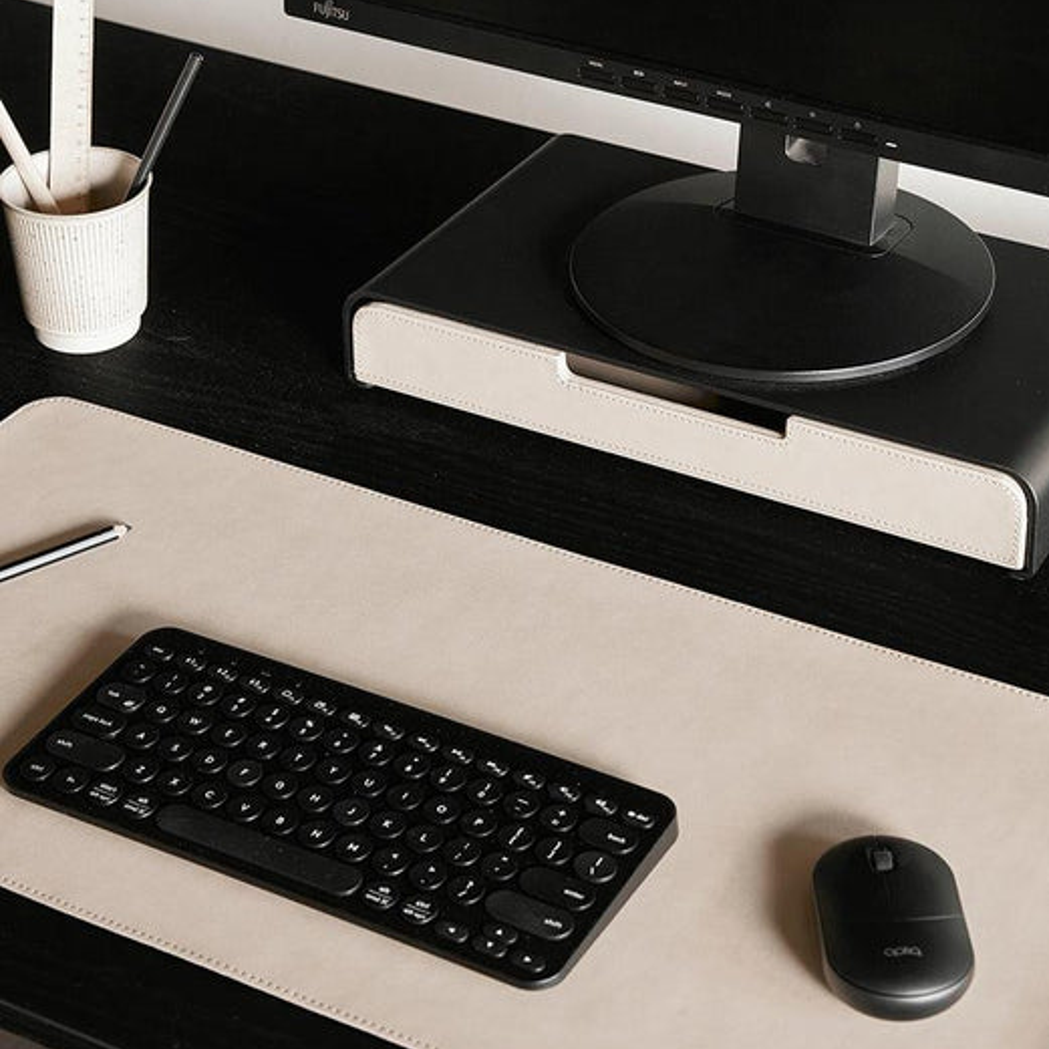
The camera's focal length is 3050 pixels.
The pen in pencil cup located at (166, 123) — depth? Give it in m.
About 1.77 metres.

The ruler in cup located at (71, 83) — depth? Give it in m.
About 1.78 metres.

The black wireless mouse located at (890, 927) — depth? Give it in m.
About 1.42 metres.

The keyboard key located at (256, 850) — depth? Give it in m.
About 1.45 metres.

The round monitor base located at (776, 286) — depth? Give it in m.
About 1.71 metres.

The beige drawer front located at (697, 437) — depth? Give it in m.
About 1.68 metres.

